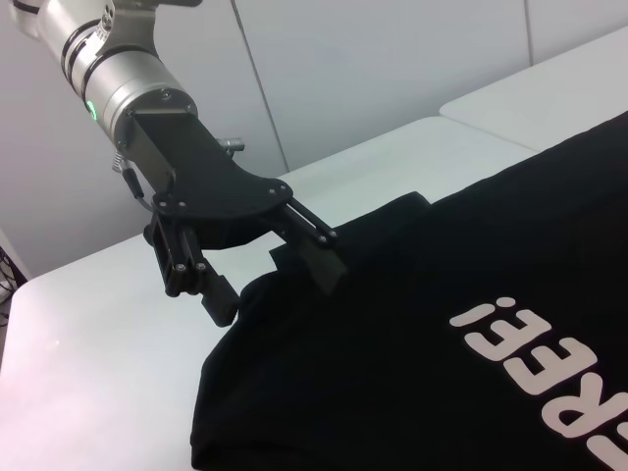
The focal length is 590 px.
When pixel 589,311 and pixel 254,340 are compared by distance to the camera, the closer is pixel 589,311.
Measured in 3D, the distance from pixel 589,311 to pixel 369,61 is 52 cm.
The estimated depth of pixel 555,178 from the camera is 59 cm.
